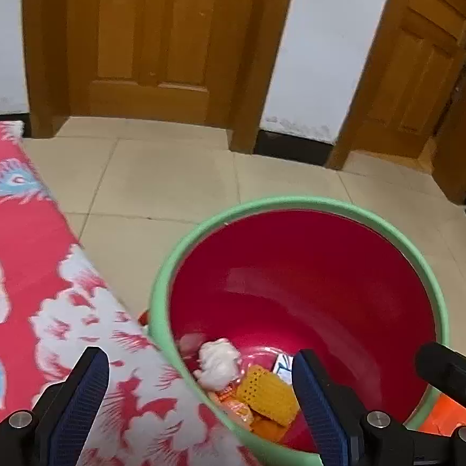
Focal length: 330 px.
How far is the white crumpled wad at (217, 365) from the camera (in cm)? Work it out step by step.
Actual size ≈ 6.0 cm
Endpoints: (199, 348), (233, 381)
Apparent size = √((233 − 199)² + (381 − 348)²) = 47 px
Depth = focal length × actual size / apparent size = 330 × 6.0 / 47 = 42.1 cm
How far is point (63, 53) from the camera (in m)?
1.140
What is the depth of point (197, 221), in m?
1.059
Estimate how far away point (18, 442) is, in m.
0.063
